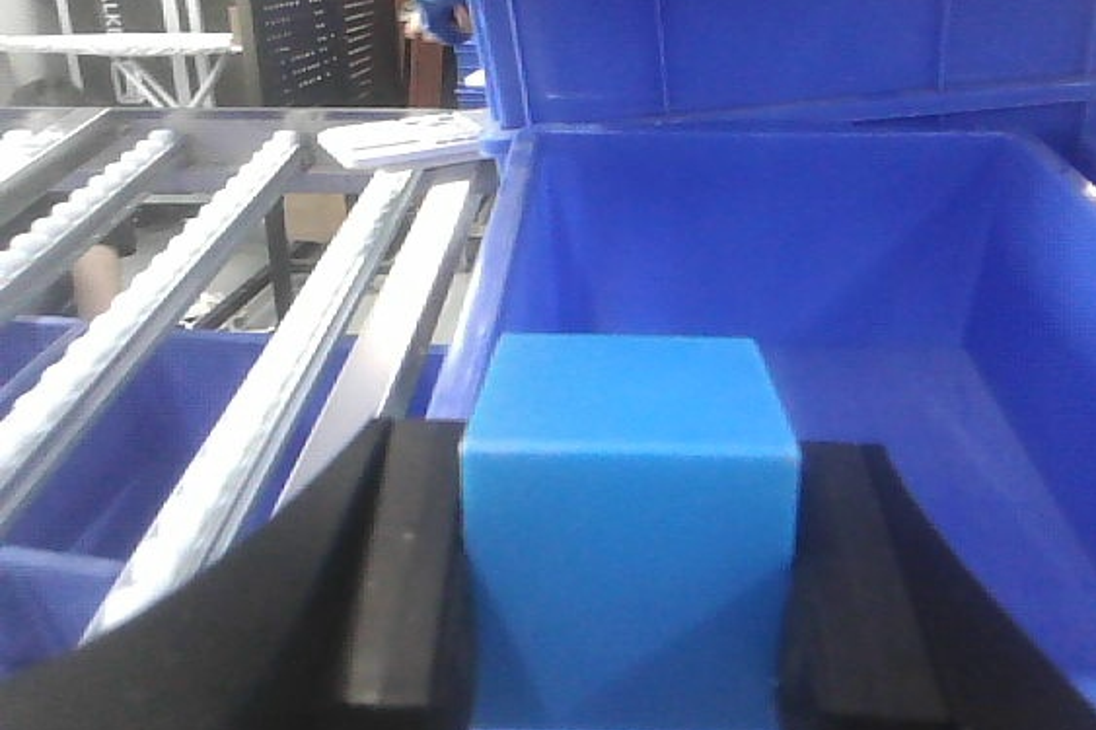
1. If this photo were rotated 360 degrees, which side would the big blue bin at x=954, y=306 be on, right or left?
Right.
2. A puck slides from the big blue bin at x=954, y=306 horizontally toward the right border of the image. Will it go over the image's central vertical line?
No.
